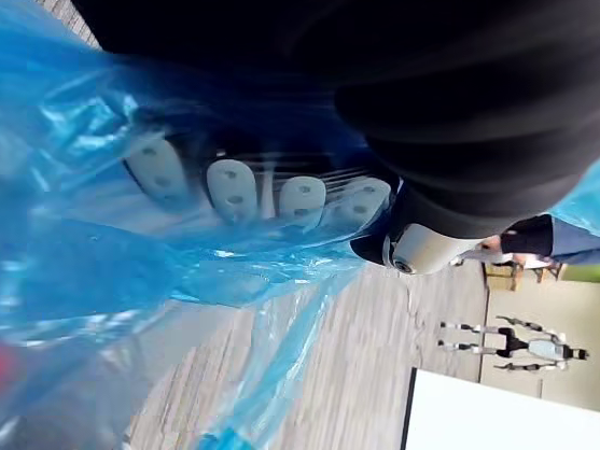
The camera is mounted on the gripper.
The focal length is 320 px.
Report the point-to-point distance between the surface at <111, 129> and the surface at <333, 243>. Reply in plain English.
My estimate is 65 mm.
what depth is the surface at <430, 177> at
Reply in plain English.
Depth: 63 mm.
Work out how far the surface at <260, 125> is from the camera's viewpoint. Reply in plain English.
It's roughly 72 mm from the lens.
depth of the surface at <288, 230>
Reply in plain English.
It's 99 mm away.
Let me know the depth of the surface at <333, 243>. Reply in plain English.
Approximately 103 mm.
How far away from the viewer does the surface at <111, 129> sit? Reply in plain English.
I'd say 72 mm.
